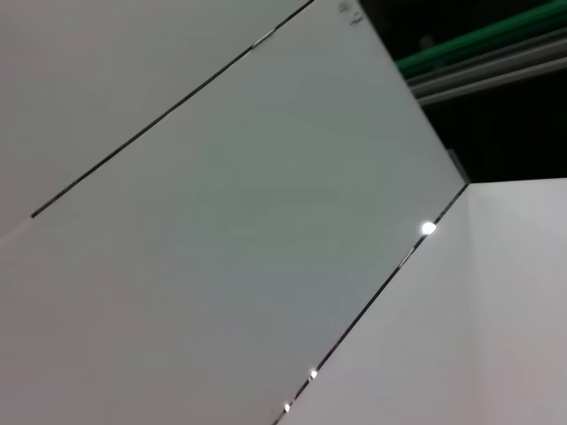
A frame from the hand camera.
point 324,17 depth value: 0.80 meters
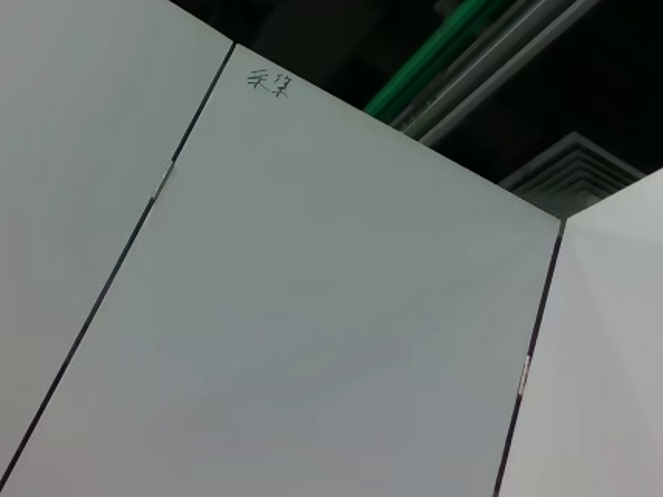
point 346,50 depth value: 2.81 meters
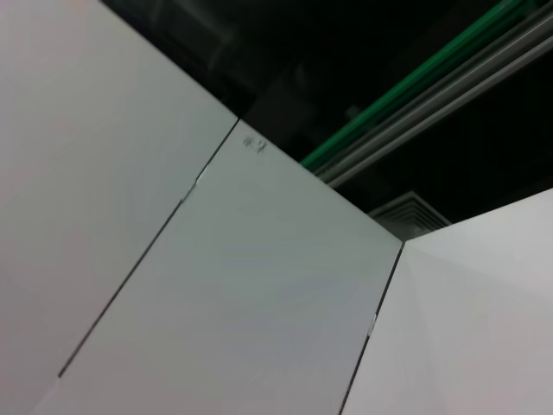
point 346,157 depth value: 2.59 meters
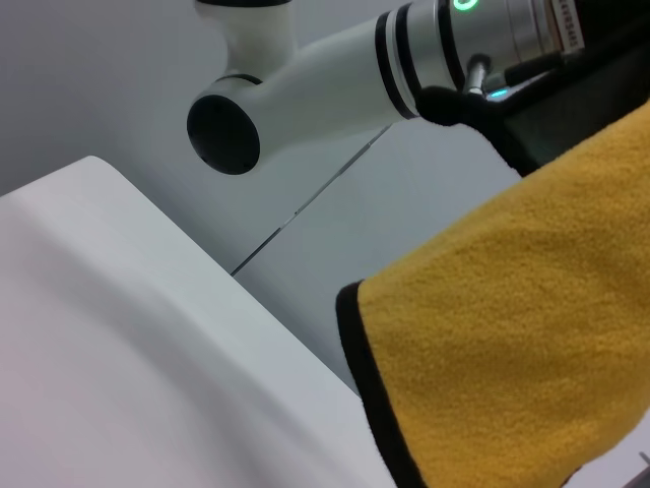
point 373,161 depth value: 0.70 meters
